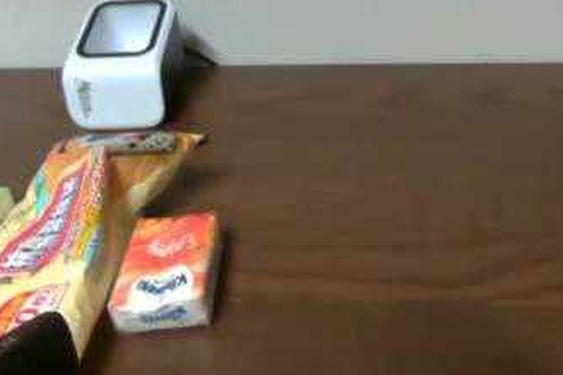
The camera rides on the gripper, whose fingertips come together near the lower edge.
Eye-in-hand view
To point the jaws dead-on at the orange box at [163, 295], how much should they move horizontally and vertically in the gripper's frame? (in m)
left by 0.098m, then down by 0.119m
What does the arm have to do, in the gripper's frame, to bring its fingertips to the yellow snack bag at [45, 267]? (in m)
left by 0.162m, then down by 0.108m, then forward by 0.171m
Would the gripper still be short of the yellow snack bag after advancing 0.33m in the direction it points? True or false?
false
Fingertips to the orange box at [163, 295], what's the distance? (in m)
approx. 0.224m
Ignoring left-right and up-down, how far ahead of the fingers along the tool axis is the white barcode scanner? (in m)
approx. 0.397m
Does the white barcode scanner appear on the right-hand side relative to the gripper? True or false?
false
